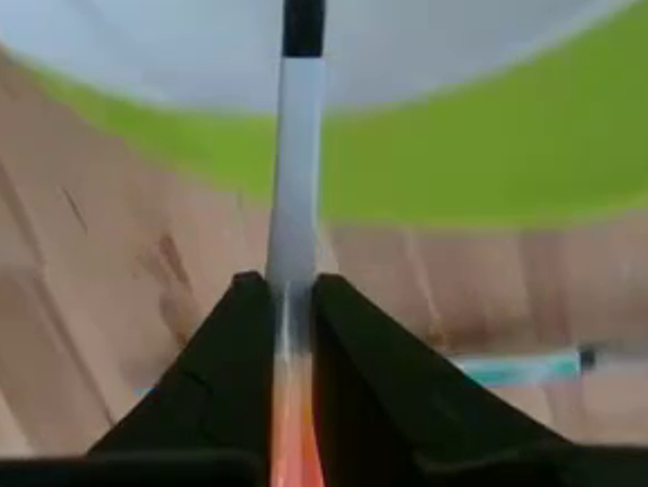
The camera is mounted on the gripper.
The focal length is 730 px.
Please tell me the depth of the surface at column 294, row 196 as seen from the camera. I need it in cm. 10.0
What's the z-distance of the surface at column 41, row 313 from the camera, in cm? 21.6
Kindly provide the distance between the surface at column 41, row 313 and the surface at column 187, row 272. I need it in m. 0.055
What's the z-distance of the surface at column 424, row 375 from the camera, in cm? 7.6
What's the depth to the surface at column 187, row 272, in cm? 19.7
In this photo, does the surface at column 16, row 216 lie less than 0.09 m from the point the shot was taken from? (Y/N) N
